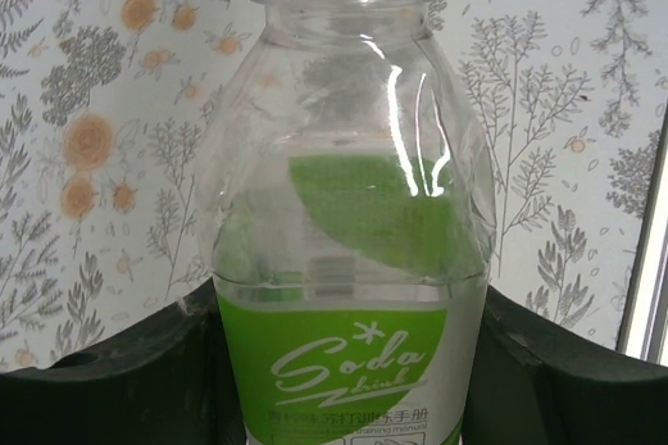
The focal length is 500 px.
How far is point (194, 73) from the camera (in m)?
0.362
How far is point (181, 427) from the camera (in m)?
0.082
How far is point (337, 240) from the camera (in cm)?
8.4
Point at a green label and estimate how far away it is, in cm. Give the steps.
Pixel: (310, 369)
Edge pixels: (235, 373), (423, 382)
Size in the image = √((423 - 235)² + (382 - 373)²) = 188 px
Real size ≈ 3.7 cm
Depth = focal length × real size / size in the image = 500 × 3.7 / 188 = 9.8 cm
